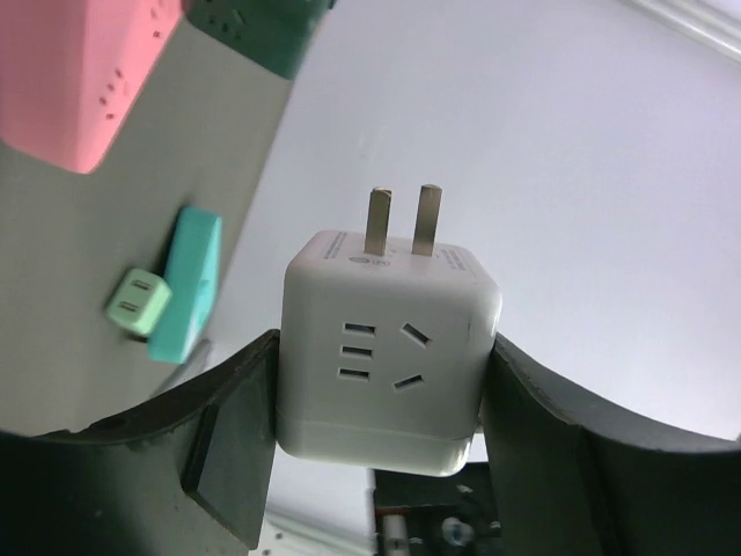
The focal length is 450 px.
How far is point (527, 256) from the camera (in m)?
0.711
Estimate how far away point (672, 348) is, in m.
0.750
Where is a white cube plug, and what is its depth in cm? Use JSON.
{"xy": [389, 324], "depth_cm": 11.4}
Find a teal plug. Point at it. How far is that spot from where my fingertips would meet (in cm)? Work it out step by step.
Where the fingertips would meet: at (379, 337), depth ≈ 14.9 cm
Teal plug: at (137, 306), depth ≈ 33.0 cm
Forward = object depth - fingertip depth = 33.0 - 14.9 = 18.1 cm
Right of the fingertips ≈ -17.6 cm
Down from the fingertips ≈ 0.1 cm
Total distance = sqrt(forward^2 + right^2 + down^2) = sqrt(18.1^2 + (-17.6)^2 + 0.1^2) = 25.2 cm
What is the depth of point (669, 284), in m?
0.717
